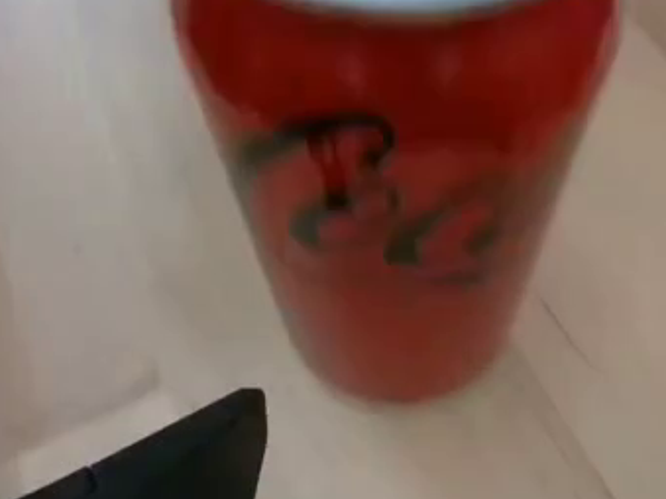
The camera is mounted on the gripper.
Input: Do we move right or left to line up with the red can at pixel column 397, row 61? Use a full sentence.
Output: Horizontally, the red can at pixel column 397, row 61 is offset from the gripper to the left.
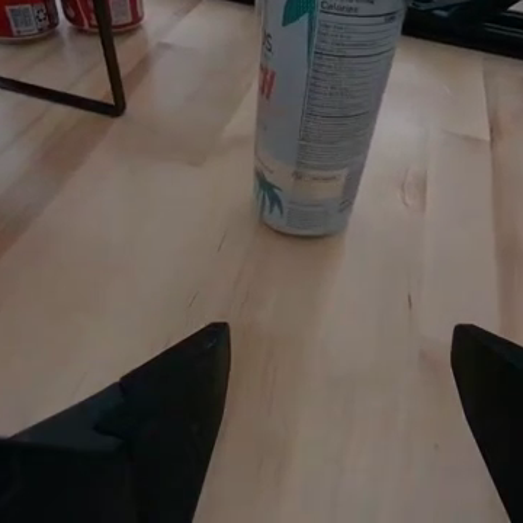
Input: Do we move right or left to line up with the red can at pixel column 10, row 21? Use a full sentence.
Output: Horizontally, the red can at pixel column 10, row 21 is offset from the gripper to the left.
